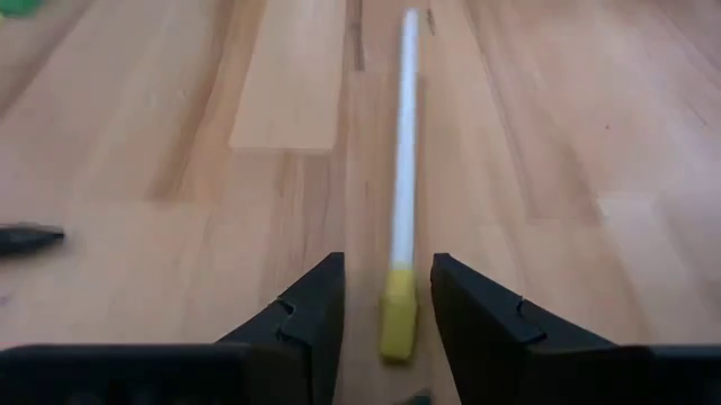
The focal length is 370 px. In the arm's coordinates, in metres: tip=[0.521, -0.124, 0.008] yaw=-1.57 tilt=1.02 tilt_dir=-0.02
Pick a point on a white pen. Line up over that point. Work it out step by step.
White pen: pixel (400, 214)
Going straight down, the gripper lands at: (393, 270)
Offset right in the picture ~ 0.004 m
Offset up in the picture ~ 0.023 m
Picture right, in the arm's axes = (cos(yaw), sin(yaw)) = (cos(-1.57), sin(-1.57)) = (0.001, -1.000)
Picture up, in the arm's axes = (-sin(yaw), cos(yaw)) = (1.000, 0.001)
Move = offset right * picture right + offset up * picture up = 0.004 * (0.001, -1.000) + 0.023 * (1.000, 0.001) = (0.023, -0.004) m
Goal = tip + move = (0.521, -0.124) + (0.023, -0.004) = (0.544, -0.128) m
Length of the move = sqrt(0.023**2 + (-0.004)**2) = 0.023 m
Lined up before moving (within 0.02 m)? 0.023 >= 0.02, so no
